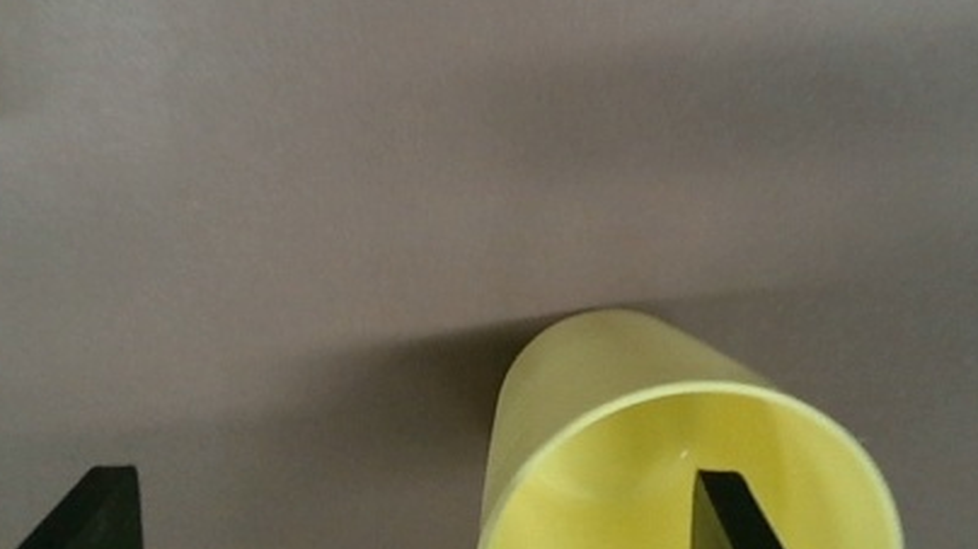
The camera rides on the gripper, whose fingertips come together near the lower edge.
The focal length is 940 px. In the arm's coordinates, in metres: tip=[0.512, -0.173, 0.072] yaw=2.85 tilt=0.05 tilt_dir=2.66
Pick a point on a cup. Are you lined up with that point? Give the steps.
Cup: at (620, 405)
Spot straight below the gripper: (421, 388)
Error right in the picture ≈ 0.035 m
Error up in the picture ≈ 0.024 m
Picture right, in the arm's axes = (cos(yaw), sin(yaw)) = (cos(2.85), sin(2.85)) = (-0.958, 0.287)
Picture up, in the arm's axes = (-sin(yaw), cos(yaw)) = (-0.287, -0.958)
Move = error right × picture right + error up × picture up = 0.035 × (-0.958, 0.287) + 0.024 × (-0.287, -0.958) = (-0.040, -0.013) m
New position = tip + move = (0.512, -0.173) + (-0.040, -0.013) = (0.472, -0.186) m
Distance to move = √((-0.040)² + (-0.013)²) = 0.042 m
Lined up (within 0.02 m)? 0.042 ≥ 0.02, so no
